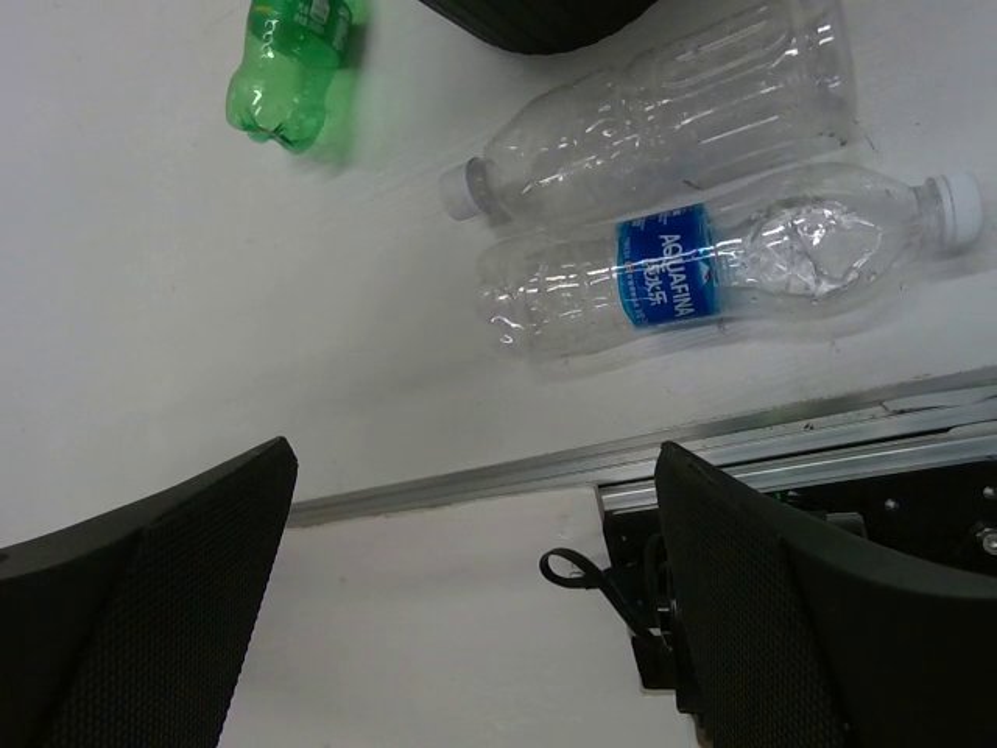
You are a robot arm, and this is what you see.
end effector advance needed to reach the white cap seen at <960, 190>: 0.136 m
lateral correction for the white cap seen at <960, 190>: Right
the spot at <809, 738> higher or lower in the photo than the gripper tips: Lower
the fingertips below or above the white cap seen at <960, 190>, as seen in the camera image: Below
